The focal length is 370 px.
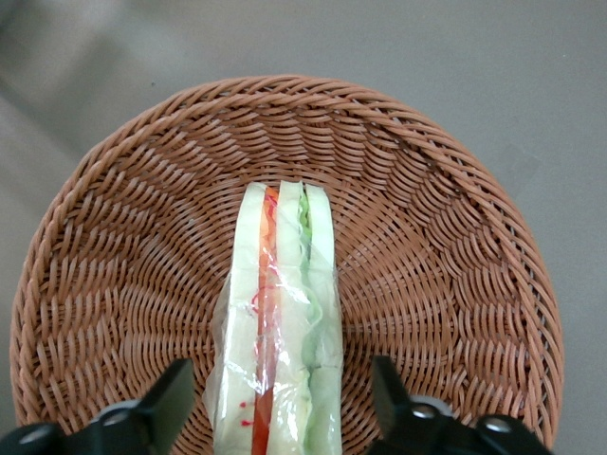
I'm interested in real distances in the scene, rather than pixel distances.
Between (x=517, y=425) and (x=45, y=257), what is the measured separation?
0.762 feet

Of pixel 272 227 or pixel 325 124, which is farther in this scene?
pixel 325 124

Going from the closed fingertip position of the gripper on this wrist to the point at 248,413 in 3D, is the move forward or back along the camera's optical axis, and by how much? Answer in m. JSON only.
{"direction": "back", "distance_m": 0.034}

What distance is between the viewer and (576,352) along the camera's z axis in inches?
9.11

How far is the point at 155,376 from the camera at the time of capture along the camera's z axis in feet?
0.794

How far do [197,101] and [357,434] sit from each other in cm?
22.1

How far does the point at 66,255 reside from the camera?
21.5 cm

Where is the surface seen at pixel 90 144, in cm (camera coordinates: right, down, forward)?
(-15.7, -6.5, 26.6)

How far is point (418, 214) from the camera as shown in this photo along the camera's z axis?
225mm

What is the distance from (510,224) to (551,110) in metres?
0.110

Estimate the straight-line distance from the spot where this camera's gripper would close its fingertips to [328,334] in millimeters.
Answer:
25

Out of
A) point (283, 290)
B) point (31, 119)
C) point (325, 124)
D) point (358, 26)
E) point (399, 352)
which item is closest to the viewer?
point (283, 290)

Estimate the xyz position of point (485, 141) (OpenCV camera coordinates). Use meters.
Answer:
(0.117, -0.060, 0.241)

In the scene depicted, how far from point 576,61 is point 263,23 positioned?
209 millimetres

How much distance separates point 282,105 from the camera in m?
0.198

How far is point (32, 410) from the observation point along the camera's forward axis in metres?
0.204

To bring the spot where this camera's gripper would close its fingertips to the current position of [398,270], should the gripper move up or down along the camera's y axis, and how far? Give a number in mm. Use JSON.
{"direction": "up", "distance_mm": 29}

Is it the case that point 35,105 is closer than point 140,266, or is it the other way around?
point 140,266

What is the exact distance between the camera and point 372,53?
0.249 metres

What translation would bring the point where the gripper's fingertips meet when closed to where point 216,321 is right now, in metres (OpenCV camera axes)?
(-0.037, -0.003, 0.039)

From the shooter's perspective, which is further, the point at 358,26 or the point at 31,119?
the point at 31,119

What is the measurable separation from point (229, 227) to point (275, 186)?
0.040 meters

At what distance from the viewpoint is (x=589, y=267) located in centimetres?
23.2

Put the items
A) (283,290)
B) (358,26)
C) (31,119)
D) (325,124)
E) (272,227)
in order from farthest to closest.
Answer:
(31,119) → (358,26) → (325,124) → (272,227) → (283,290)

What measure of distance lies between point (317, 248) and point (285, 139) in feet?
0.247

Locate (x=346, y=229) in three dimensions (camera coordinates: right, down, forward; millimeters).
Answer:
(25, -2, 232)

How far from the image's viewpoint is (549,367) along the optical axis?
17.8 cm
